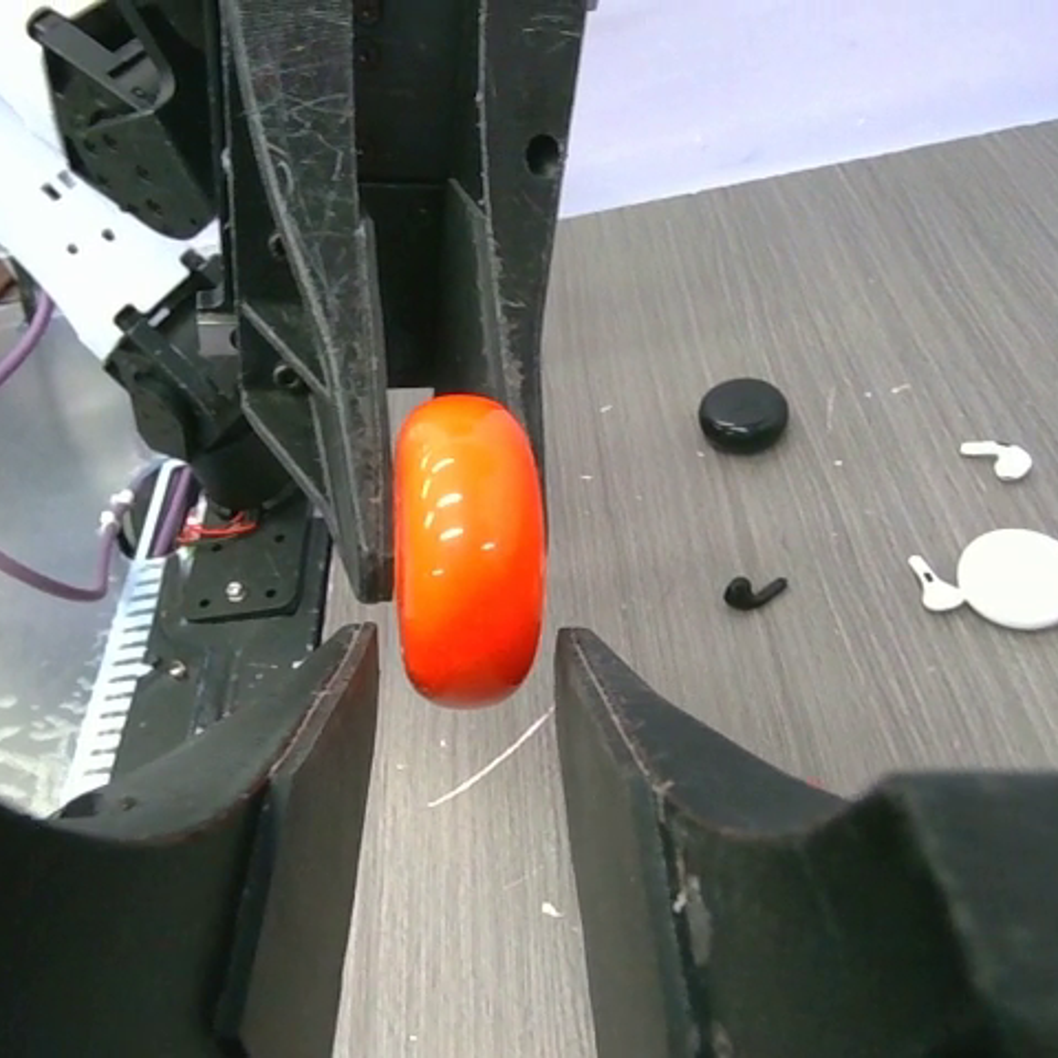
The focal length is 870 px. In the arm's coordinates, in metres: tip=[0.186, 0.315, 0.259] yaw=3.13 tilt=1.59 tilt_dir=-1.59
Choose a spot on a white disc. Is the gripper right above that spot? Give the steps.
White disc: pixel (1021, 578)
Going straight down, the gripper lands at: (465, 642)
Gap right in the picture ≈ 0.210 m
Gap up in the picture ≈ 0.152 m
Picture right, in the arm's axes = (cos(yaw), sin(yaw)) = (cos(3.13), sin(3.13)) = (-1.000, 0.012)
Picture up, in the arm's axes = (-sin(yaw), cos(yaw)) = (-0.012, -1.000)
Move = gap right × picture right + gap up × picture up = 0.210 × (-1.000, 0.012) + 0.152 × (-0.012, -1.000) = (-0.212, -0.149) m
Goal = tip + move = (0.186, 0.315) + (-0.212, -0.149) = (-0.026, 0.166) m
Distance to move = √((-0.212)² + (-0.149)²) = 0.259 m
Lined up (within 0.02 m)? 0.259 ≥ 0.02, so no
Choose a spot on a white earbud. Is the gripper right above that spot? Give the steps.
White earbud: pixel (1010, 461)
Going straight down, the gripper lands at: (465, 642)
Gap right in the picture ≈ 0.236 m
Gap up in the picture ≈ 0.229 m
Picture right, in the arm's axes = (cos(yaw), sin(yaw)) = (cos(3.13), sin(3.13)) = (-1.000, 0.012)
Picture up, in the arm's axes = (-sin(yaw), cos(yaw)) = (-0.012, -1.000)
Move = gap right × picture right + gap up × picture up = 0.236 × (-1.000, 0.012) + 0.229 × (-0.012, -1.000) = (-0.239, -0.226) m
Goal = tip + move = (0.186, 0.315) + (-0.239, -0.226) = (-0.053, 0.089) m
Distance to move = √((-0.239)² + (-0.226)²) = 0.329 m
Lined up (within 0.02 m)? 0.329 ≥ 0.02, so no
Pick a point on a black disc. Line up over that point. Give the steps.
Black disc: pixel (746, 408)
Going straight down, the gripper lands at: (465, 642)
Gap right in the picture ≈ 0.116 m
Gap up in the picture ≈ 0.283 m
Picture right, in the arm's axes = (cos(yaw), sin(yaw)) = (cos(3.13), sin(3.13)) = (-1.000, 0.012)
Picture up, in the arm's axes = (-sin(yaw), cos(yaw)) = (-0.012, -1.000)
Move = gap right × picture right + gap up × picture up = 0.116 × (-1.000, 0.012) + 0.283 × (-0.012, -1.000) = (-0.119, -0.282) m
Goal = tip + move = (0.186, 0.315) + (-0.119, -0.282) = (0.067, 0.033) m
Distance to move = √((-0.119)² + (-0.282)²) = 0.306 m
Lined up before moving (within 0.02 m)? 0.306 ≥ 0.02, so no
